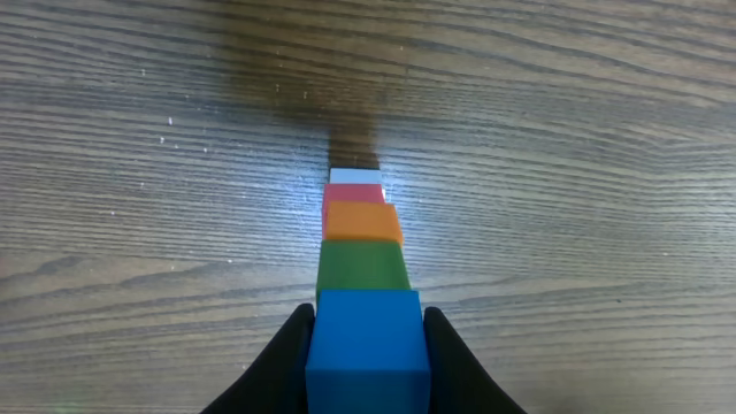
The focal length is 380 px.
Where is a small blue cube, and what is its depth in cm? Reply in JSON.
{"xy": [366, 361], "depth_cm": 7.6}
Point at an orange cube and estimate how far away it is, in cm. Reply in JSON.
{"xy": [359, 220], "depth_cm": 12.7}
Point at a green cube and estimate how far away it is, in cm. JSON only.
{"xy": [361, 265], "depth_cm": 10.9}
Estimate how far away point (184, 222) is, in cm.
20.4
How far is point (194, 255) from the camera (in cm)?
21.3
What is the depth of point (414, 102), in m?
0.18
